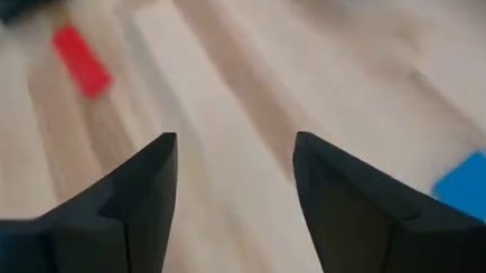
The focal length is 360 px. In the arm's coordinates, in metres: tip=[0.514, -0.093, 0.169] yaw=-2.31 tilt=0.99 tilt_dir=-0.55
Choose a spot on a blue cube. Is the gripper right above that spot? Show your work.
Blue cube: at (477, 185)
Where the gripper would land: (285, 252)
Error right in the picture ≈ 0.121 m
Error up in the picture ≈ 0.029 m
Picture right, in the arm's axes = (cos(yaw), sin(yaw)) = (cos(-2.31), sin(-2.31)) = (-0.674, -0.739)
Picture up, in the arm's axes = (-sin(yaw), cos(yaw)) = (0.739, -0.674)
Move = error right × picture right + error up × picture up = 0.121 × (-0.674, -0.739) + 0.029 × (0.739, -0.674) = (-0.060, -0.109) m
Goal = tip + move = (0.514, -0.093) + (-0.060, -0.109) = (0.454, -0.202) m
Length of the move = √((-0.060)² + (-0.109)²) = 0.124 m
Lined up (within 0.02 m)? 0.124 ≥ 0.02, so no
